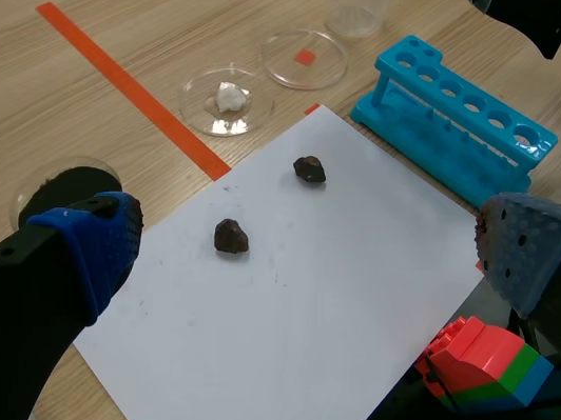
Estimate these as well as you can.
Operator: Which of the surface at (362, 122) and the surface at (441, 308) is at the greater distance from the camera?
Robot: surface at (362, 122)
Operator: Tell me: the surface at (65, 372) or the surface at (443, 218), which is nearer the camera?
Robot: surface at (65, 372)
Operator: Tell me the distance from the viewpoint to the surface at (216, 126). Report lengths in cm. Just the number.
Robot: 38.7
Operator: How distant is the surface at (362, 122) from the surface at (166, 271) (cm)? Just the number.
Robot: 22.6
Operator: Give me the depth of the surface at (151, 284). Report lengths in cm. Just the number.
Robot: 30.5
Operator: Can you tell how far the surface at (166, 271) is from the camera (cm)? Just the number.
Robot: 31.2
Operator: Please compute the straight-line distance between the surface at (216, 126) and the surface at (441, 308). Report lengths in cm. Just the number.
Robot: 24.8
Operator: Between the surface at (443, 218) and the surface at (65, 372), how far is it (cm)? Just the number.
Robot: 30.8
